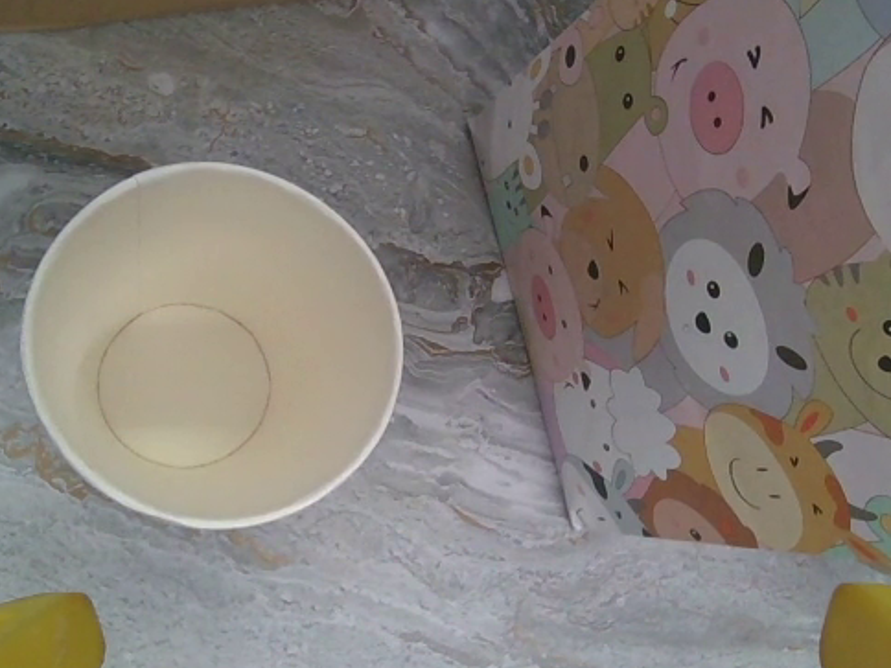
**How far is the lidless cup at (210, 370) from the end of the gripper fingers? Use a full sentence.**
The distance from the fingertips to the lidless cup at (210, 370) is 202 millimeters.

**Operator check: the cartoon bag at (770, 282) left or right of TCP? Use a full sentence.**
In the photo, the cartoon bag at (770, 282) is found to the right of the gripper.

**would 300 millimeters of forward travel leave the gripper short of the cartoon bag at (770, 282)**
nope

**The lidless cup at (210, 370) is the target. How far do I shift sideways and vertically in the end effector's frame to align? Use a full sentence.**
To line the gripper up with the lidless cup at (210, 370) in its own frame, it should move 92 millimeters left and 50 millimeters down.

